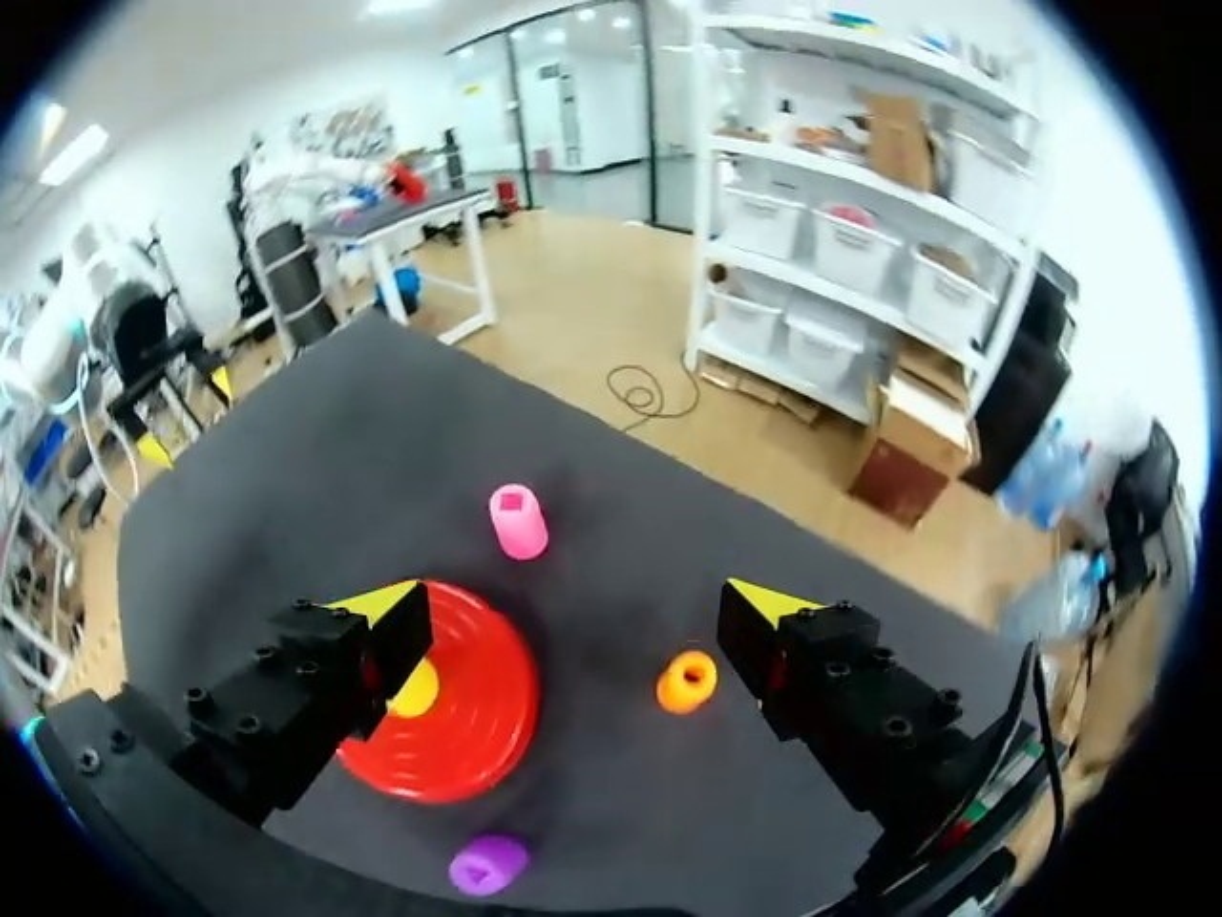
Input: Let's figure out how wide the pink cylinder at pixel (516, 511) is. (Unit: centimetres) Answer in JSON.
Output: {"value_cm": 3.9}
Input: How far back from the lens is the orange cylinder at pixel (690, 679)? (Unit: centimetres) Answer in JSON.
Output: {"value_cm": 21.0}
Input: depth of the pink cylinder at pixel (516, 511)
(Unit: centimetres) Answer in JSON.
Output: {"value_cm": 28.8}
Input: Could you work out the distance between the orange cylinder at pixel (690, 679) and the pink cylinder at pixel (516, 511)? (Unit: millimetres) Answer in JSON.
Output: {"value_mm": 167}
